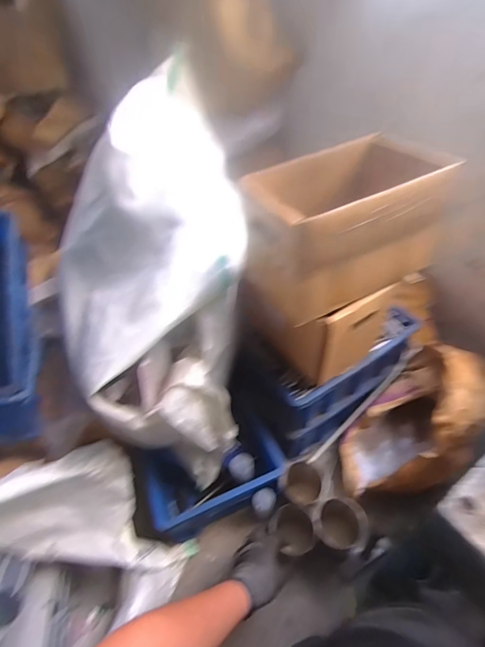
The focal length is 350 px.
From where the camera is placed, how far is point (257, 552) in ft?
2.14

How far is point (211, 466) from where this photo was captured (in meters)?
0.86

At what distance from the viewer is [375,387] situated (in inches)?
36.77

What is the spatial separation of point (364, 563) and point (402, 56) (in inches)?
49.63

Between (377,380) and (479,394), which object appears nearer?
(479,394)

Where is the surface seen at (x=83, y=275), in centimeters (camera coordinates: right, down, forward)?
(-34.6, -10.4, 76.5)

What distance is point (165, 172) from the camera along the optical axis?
0.82 meters

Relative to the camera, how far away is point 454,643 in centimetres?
34.5

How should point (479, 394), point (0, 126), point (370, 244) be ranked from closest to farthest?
point (370, 244), point (479, 394), point (0, 126)

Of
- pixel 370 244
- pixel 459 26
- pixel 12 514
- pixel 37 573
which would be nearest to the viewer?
pixel 370 244

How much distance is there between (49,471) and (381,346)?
733mm

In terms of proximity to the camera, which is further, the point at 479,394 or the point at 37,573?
the point at 479,394

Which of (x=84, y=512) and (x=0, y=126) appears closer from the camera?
(x=84, y=512)

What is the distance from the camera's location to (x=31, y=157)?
5.001 feet

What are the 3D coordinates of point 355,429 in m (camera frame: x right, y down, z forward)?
(0.296, 0.278, 0.921)

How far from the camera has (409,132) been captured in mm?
1013

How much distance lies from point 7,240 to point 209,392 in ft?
1.73

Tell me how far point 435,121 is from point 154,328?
0.97 metres

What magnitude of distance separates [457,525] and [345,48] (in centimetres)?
114.3

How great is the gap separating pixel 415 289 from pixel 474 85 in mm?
551

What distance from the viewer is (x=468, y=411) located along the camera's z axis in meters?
0.71

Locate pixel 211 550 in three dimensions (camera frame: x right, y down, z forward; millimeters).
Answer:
(-71, 519, 802)

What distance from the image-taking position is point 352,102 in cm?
102.8
